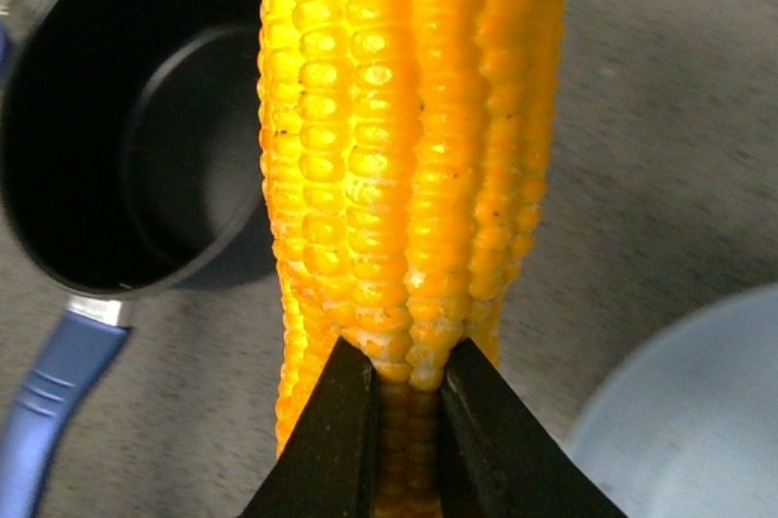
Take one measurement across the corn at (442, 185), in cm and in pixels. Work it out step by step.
True span ~ 4.4 cm
Edge pixels: (265, 178), (542, 190)
Span in pixels = sqrt((542 - 265)**2 + (190 - 178)**2) = 277 px
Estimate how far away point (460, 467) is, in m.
0.077
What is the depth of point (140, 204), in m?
0.339
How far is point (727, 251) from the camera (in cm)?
24.1
